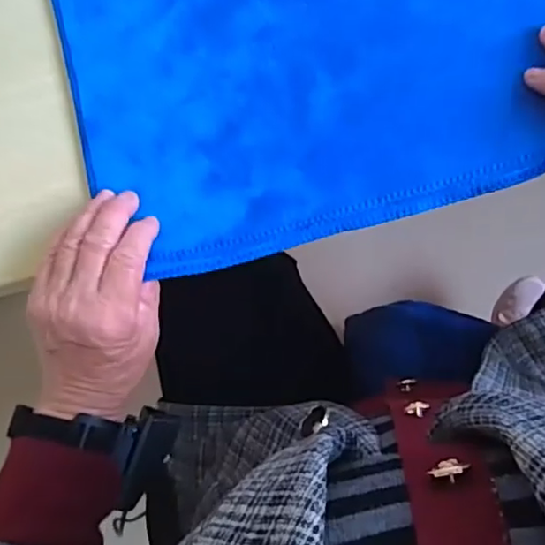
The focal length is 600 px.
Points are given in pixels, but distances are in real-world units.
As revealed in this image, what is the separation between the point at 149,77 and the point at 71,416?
23.1cm

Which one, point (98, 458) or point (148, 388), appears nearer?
point (98, 458)

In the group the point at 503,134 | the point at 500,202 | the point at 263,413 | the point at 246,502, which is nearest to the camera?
the point at 246,502

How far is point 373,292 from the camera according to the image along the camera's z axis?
1218 millimetres

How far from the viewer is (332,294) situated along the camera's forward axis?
1241mm

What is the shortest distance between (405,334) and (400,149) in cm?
26.1

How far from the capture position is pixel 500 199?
3.453 ft

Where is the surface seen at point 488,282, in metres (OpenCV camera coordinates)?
(0.415, 0.023, 1.100)

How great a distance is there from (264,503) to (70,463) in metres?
0.213

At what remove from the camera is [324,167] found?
38.8 centimetres

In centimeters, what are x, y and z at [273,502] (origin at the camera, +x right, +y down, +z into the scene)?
(0.1, 8.2, 20.6)

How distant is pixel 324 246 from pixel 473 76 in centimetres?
84.4

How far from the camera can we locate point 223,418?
1.635 feet

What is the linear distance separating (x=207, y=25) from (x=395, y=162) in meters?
0.161

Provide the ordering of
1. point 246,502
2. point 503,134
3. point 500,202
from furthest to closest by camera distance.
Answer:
point 500,202
point 503,134
point 246,502

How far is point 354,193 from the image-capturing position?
381 millimetres

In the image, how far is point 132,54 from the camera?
43.3 centimetres

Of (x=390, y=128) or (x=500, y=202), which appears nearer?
(x=390, y=128)

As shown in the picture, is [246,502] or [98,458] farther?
[98,458]

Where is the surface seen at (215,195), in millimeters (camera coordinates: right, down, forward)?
(-35, -48, 401)

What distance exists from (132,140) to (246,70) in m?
0.089

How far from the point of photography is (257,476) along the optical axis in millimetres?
225

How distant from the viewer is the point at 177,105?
418mm
